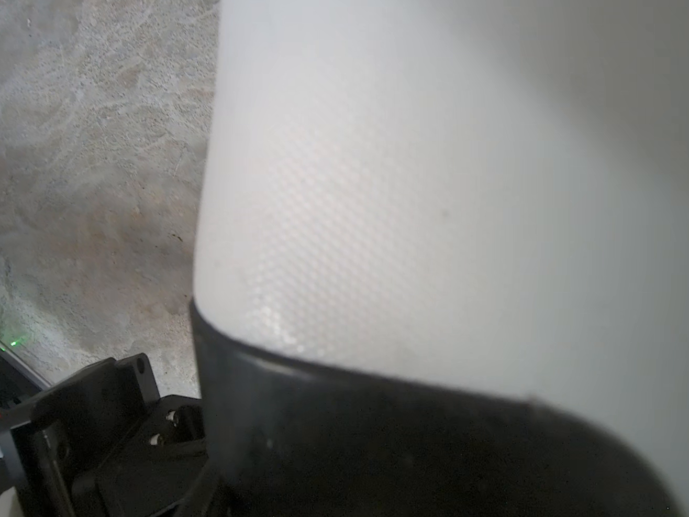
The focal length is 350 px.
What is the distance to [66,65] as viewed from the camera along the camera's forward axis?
0.253 meters

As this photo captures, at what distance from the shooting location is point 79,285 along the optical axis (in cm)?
28.3

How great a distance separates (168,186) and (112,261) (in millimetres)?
81

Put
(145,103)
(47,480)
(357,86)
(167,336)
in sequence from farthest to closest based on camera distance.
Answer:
(167,336)
(145,103)
(47,480)
(357,86)

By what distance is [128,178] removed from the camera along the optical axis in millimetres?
264

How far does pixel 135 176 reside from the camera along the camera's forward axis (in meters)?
0.264

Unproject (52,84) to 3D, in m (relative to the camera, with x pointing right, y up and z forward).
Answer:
(-0.235, 0.131, 0.256)

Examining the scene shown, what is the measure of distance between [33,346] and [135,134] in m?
0.216

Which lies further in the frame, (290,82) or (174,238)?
(174,238)

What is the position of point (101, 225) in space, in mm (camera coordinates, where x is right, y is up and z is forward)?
(-205, 26, 272)

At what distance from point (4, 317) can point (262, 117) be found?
402 millimetres

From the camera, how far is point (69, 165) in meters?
0.266

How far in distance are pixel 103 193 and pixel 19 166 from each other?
8.4 centimetres

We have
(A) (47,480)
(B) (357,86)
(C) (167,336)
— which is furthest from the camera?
(C) (167,336)

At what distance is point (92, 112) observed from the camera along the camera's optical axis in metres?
0.258

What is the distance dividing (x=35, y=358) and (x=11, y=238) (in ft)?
0.352

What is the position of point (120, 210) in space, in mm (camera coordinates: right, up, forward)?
(-185, 37, 269)

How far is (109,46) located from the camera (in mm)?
249

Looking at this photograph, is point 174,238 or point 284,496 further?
point 174,238

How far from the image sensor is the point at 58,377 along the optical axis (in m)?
0.301

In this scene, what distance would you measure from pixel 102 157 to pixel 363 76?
11.85 inches

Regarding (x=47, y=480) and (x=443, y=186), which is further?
(x=47, y=480)

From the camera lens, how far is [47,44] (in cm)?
25.1
